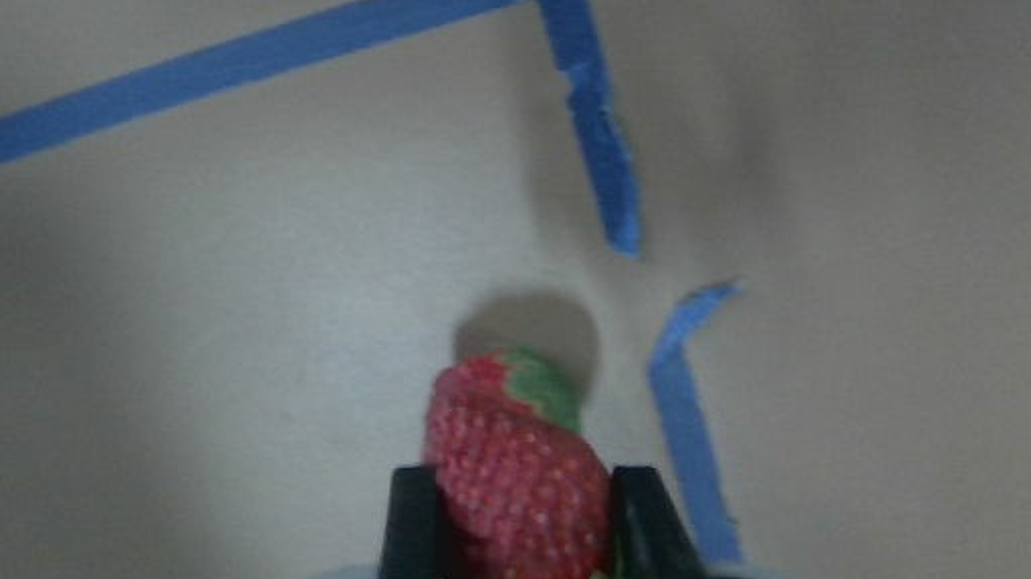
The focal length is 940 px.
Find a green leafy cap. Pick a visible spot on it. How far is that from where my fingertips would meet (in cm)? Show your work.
Where the fingertips would meet: at (526, 526), depth ≈ 16.0 cm
Green leafy cap: at (543, 390), depth ≈ 19.6 cm
Forward = object depth - fingertip depth = 19.6 - 16.0 = 3.6 cm
Right of the fingertips ≈ 0.6 cm
Down from the fingertips ≈ -1.6 cm
Straight-line distance = √(forward² + right² + down²) = √(3.6² + 0.6² + (-1.6)²) = 4.0 cm
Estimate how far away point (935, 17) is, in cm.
18.0
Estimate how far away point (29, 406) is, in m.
0.238
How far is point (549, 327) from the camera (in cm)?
21.1
